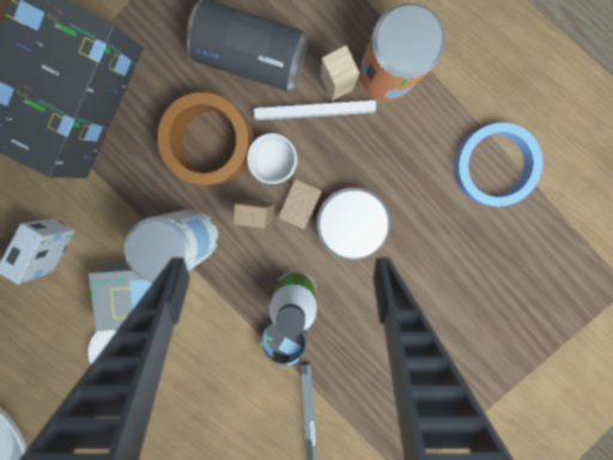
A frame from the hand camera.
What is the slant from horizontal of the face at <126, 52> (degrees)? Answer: roughly 90 degrees
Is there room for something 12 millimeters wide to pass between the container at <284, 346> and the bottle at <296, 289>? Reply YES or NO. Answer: NO
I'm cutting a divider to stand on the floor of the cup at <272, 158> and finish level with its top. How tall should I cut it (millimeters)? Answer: roughly 37 millimeters
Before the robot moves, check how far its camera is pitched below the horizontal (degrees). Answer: roughly 83 degrees
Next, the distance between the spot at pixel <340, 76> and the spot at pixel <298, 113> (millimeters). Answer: roughly 81 millimeters
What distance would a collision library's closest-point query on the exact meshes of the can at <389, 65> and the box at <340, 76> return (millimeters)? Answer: roughly 12 millimeters
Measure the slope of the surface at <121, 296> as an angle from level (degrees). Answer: roughly 0 degrees
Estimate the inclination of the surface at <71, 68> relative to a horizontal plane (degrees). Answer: roughly 0 degrees
